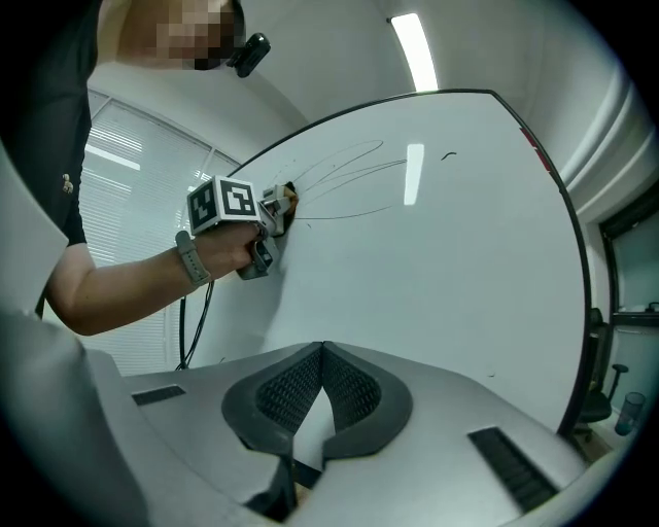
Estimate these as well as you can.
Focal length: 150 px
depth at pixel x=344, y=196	11 inches
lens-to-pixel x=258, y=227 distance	9 inches
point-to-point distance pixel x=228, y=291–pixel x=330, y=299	13 inches
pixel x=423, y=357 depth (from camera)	7 inches
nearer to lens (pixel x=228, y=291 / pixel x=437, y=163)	pixel x=437, y=163
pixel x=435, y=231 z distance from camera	8 inches
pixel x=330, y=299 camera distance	10 inches
